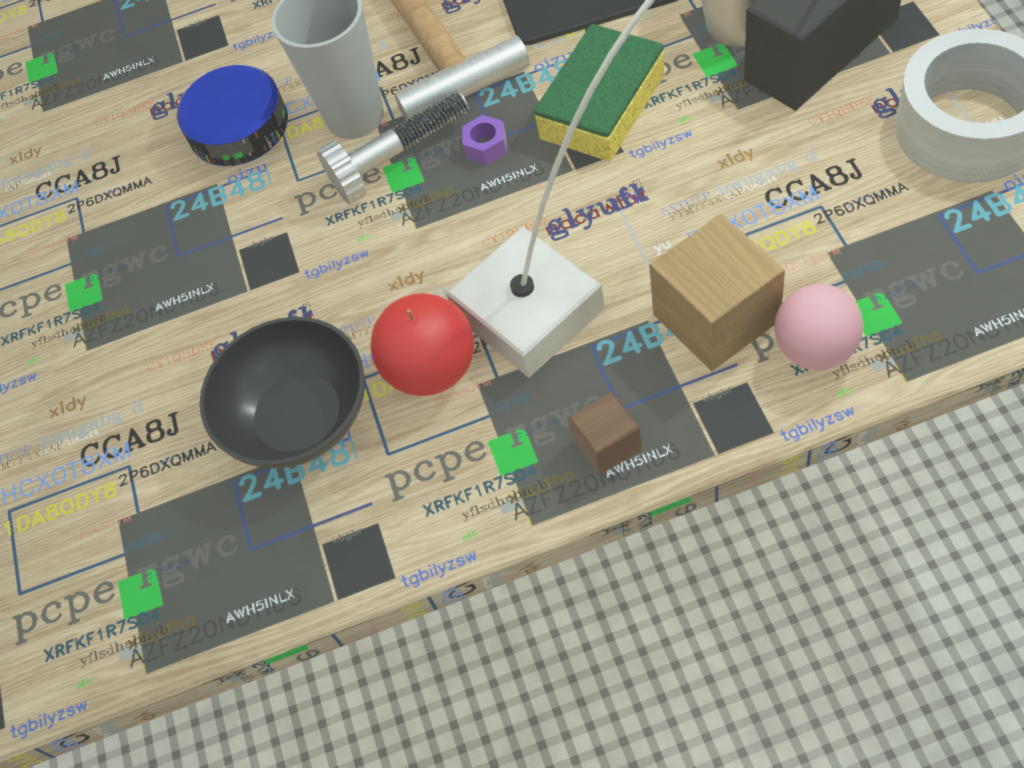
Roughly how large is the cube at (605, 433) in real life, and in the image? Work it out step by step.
Physical span ≈ 4.3 cm
Endpoints: (588, 405), (623, 460)
Apparent span = √((623 − 588)² + (460 − 405)²) = 65 px
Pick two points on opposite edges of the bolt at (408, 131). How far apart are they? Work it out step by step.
Physical span ≈ 12.5 cm
Endpoints: (330, 179), (464, 98)
Apparent span = √((464 − 330)² + (179 − 98)²) = 157 px
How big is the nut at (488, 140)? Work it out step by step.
Physical span ≈ 3.3 cm
Endpoints: (463, 140), (505, 140)
Apparent span = 505 − 463 = 42 px
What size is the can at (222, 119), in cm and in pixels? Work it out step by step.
Physical span ≈ 8.3 cm
Endpoints: (186, 138), (279, 92)
Apparent span = √((279 − 186)² + (138 − 92)²) = 104 px
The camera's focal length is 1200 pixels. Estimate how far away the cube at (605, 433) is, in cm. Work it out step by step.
Distance = focal length × physical span ÷ apparent span = 1200 × 4.3 ÷ 65 = 79.4 cm
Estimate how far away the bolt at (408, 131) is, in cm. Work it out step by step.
Distance = focal length × physical span ÷ apparent span = 1200 × 12.5 ÷ 157 = 95.5 cm
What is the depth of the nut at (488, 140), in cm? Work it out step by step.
Distance = focal length × physical span ÷ apparent span = 1200 × 3.3 ÷ 42 = 94.3 cm
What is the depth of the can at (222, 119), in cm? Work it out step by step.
Distance = focal length × physical span ÷ apparent span = 1200 × 8.3 ÷ 104 = 95.8 cm
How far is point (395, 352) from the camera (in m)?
0.80
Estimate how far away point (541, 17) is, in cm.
100.1
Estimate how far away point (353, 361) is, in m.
0.83
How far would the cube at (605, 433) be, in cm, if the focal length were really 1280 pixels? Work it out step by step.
Distance = focal length × physical span ÷ apparent span = 1280 × 4.3 ÷ 65 = 84.7 cm
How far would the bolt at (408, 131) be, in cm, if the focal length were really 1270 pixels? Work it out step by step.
Distance = focal length × physical span ÷ apparent span = 1270 × 12.5 ÷ 157 = 101.1 cm
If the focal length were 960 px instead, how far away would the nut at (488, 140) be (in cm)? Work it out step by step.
Distance = focal length × physical span ÷ apparent span = 960 × 3.3 ÷ 42 = 75.4 cm
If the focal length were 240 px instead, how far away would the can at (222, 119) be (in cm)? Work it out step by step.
Distance = focal length × physical span ÷ apparent span = 240 × 8.3 ÷ 104 = 19.2 cm
